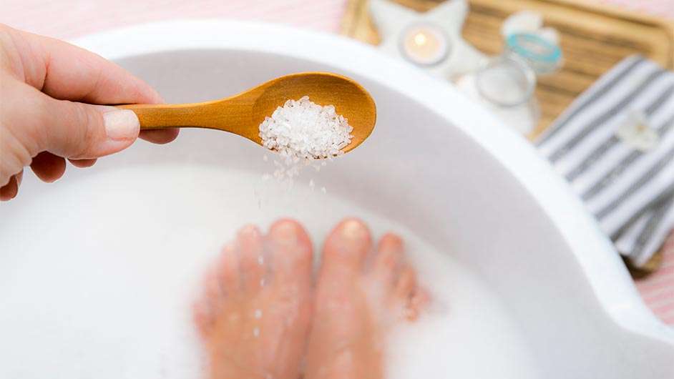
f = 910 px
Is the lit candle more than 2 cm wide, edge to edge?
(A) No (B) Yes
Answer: (B) Yes
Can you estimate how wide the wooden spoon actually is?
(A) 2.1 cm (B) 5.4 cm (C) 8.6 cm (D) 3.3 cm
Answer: (D) 3.3 cm
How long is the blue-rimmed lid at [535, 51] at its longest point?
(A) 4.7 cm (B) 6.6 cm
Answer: (A) 4.7 cm
